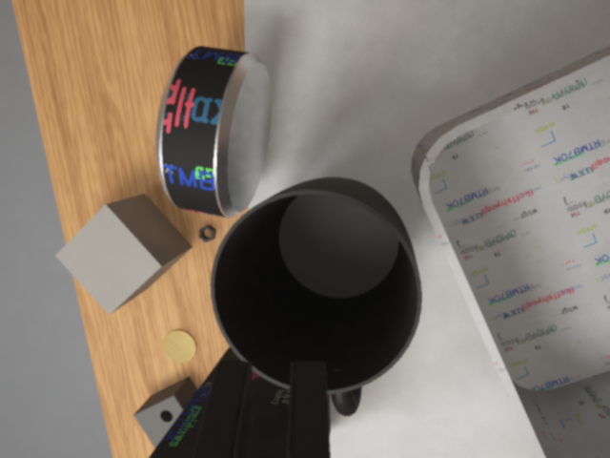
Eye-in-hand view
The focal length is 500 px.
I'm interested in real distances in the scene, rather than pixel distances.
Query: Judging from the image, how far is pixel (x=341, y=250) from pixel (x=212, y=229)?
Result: 83 mm
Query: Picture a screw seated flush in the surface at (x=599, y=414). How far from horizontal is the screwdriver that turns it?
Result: 0°
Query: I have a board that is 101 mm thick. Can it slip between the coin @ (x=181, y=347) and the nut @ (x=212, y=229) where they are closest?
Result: No
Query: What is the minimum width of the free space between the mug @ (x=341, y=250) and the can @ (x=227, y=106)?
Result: 11 mm
